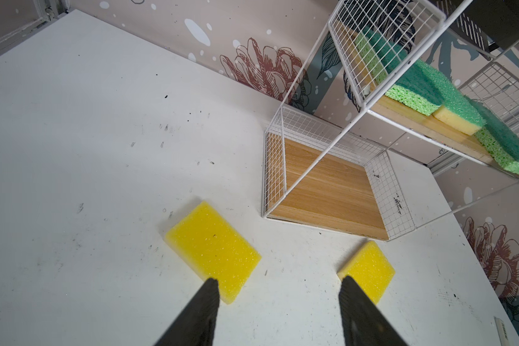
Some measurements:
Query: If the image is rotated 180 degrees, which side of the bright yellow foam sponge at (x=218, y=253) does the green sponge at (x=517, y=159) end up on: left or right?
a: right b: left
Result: b
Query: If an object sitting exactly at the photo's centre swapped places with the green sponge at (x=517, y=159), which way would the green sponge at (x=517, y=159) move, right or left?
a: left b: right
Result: a
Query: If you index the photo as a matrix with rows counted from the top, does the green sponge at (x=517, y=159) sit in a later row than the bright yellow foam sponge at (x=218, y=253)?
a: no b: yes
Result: a
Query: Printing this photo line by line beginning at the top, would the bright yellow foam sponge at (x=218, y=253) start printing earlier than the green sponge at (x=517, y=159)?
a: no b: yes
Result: a
